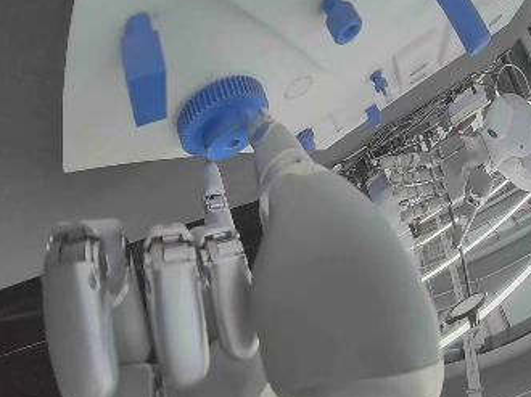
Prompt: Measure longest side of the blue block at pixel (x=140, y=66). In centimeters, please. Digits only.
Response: 3.2

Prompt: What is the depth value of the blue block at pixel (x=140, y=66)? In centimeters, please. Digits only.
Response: 5.2

